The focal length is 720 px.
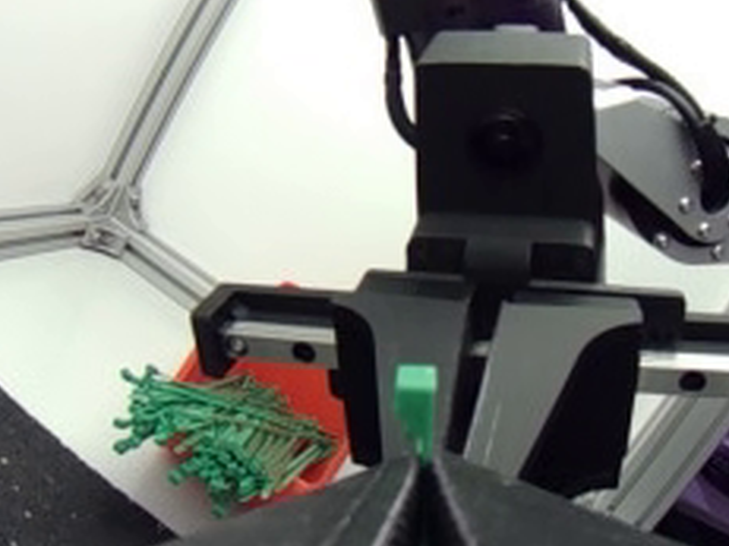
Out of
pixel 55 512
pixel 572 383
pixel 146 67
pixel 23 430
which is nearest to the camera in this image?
pixel 572 383

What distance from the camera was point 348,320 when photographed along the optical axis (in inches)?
6.47

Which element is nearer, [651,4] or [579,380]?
[579,380]

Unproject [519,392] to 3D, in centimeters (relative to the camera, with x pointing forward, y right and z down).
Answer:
(13.6, 3.0, 2.3)

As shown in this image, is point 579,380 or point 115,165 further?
point 115,165

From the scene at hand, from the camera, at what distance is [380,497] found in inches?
3.23

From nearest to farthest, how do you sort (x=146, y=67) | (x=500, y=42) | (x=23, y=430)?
(x=500, y=42)
(x=23, y=430)
(x=146, y=67)

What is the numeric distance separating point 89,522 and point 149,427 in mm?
86

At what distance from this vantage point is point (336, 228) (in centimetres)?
82.6

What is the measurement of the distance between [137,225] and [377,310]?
76.7 centimetres

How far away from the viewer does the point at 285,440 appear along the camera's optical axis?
1.925 feet

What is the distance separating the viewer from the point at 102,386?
607 mm

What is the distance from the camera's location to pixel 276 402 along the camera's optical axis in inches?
27.90

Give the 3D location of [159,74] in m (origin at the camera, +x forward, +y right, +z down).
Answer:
(0.822, -0.251, -0.240)

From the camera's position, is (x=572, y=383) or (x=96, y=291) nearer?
(x=572, y=383)

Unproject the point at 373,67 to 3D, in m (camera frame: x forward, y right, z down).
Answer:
(0.788, 0.009, -0.232)

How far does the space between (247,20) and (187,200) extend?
0.232m

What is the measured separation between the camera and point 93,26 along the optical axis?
2.231 feet

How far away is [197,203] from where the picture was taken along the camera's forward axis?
0.867m

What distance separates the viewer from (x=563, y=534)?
6.2cm

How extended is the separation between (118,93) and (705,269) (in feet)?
2.303

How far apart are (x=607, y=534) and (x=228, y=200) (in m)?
0.824
